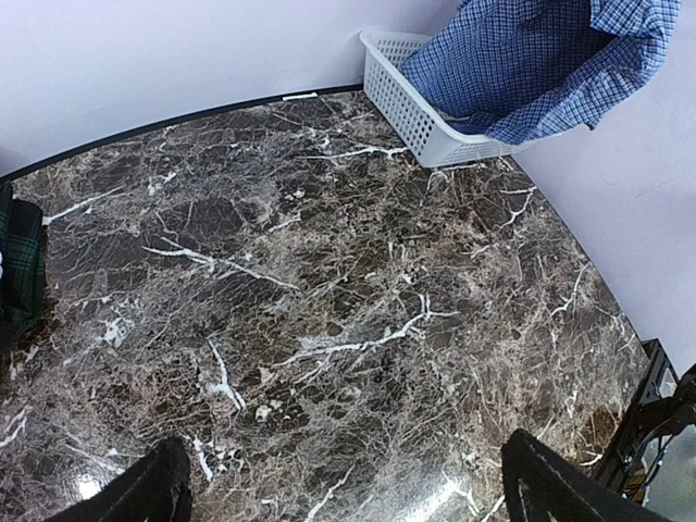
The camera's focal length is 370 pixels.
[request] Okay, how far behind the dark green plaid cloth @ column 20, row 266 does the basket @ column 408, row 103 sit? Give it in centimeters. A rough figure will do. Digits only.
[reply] 21
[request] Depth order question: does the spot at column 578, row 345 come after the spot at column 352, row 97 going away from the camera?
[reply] no
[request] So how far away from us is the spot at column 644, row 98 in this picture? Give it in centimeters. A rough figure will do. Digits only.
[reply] 45
